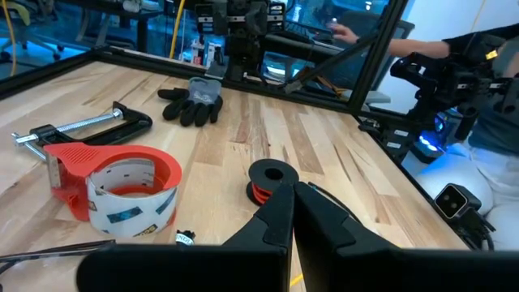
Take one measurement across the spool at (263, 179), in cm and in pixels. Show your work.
Actual size ≈ 7.0 cm
Endpoints: (246, 191), (288, 164)
Size in pixels = √((288 - 246)² + (191 - 164)²) = 50 px
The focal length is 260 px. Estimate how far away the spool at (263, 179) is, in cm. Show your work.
Distance from the camera = focal length × actual size / size in pixels = 260 × 7.0 / 50 = 36.4 cm
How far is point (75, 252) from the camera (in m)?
0.23
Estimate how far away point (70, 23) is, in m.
2.66
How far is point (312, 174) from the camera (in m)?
0.44
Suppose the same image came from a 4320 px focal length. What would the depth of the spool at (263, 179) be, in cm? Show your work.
Distance from the camera = focal length × actual size / size in pixels = 4320 × 7.0 / 50 = 604.8 cm
